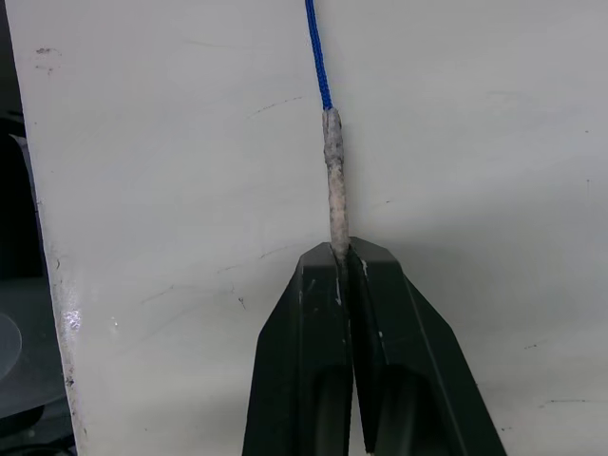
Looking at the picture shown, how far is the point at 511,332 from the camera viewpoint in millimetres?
95

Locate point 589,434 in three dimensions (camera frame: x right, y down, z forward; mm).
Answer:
(72, 53, 92)

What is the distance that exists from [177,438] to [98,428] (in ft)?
0.069

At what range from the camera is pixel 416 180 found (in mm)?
101

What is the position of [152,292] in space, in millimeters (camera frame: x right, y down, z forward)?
(-41, 18, 101)

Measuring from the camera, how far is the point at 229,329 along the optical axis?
0.324ft

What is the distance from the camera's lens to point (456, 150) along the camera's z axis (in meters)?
0.102

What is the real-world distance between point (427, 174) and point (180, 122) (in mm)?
72

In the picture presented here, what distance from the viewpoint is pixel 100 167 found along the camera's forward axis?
10.7cm

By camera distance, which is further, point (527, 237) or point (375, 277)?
point (527, 237)

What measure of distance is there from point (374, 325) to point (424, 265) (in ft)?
0.128

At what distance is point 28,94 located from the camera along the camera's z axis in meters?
0.110

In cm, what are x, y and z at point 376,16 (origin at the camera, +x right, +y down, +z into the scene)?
(2.1, -6.1, 10.8)

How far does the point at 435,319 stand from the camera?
0.068 meters

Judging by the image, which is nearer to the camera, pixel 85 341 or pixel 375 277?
pixel 375 277

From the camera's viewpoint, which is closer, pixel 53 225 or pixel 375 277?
pixel 375 277

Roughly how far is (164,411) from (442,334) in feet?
0.245

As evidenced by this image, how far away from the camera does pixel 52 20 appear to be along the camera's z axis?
11.4 centimetres

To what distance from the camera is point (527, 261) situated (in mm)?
98

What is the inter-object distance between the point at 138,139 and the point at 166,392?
0.233ft
